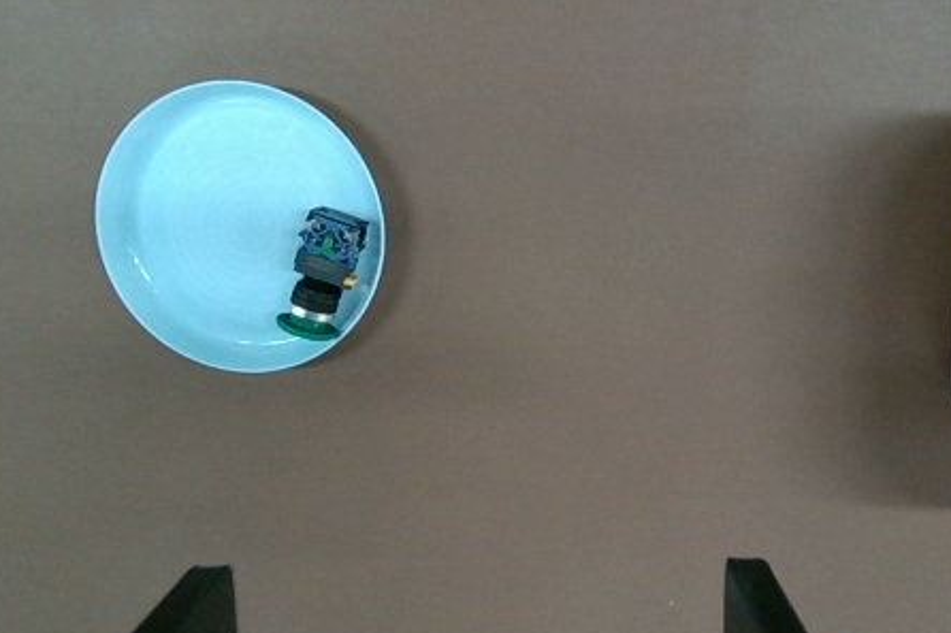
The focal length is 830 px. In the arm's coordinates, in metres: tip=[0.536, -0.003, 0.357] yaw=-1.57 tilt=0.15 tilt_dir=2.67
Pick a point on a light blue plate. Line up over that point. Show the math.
Light blue plate: at (201, 246)
Spot straight below the gripper: (559, 239)
Offset right in the picture ~ -0.232 m
Offset up in the picture ~ -0.002 m
Picture right, in the arm's axes = (cos(yaw), sin(yaw)) = (cos(-1.57), sin(-1.57)) = (0.001, -1.000)
Picture up, in the arm's axes = (-sin(yaw), cos(yaw)) = (1.000, 0.001)
Move = offset right * picture right + offset up * picture up = -0.232 * (0.001, -1.000) + (-0.002) * (1.000, 0.001) = (-0.002, 0.232) m
Target = tip + move = (0.536, -0.003) + (-0.002, 0.232) = (0.534, 0.229) m
Length of the move = sqrt((-0.002)**2 + 0.232**2) = 0.232 m
Lined up already (within 0.02 m)? 0.232 >= 0.02, so no
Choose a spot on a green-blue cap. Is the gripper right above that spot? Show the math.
Green-blue cap: at (329, 267)
Spot straight below the gripper: (559, 239)
Offset right in the picture ~ -0.138 m
Offset up in the picture ~ -0.010 m
Picture right, in the arm's axes = (cos(yaw), sin(yaw)) = (cos(-1.57), sin(-1.57)) = (0.001, -1.000)
Picture up, in the arm's axes = (-sin(yaw), cos(yaw)) = (1.000, 0.001)
Move = offset right * picture right + offset up * picture up = -0.138 * (0.001, -1.000) + (-0.010) * (1.000, 0.001) = (-0.010, 0.138) m
Target = tip + move = (0.536, -0.003) + (-0.010, 0.138) = (0.526, 0.135) m
Length of the move = sqrt((-0.010)**2 + 0.138**2) = 0.138 m
Lined up (within 0.02 m)? 0.138 >= 0.02, so no
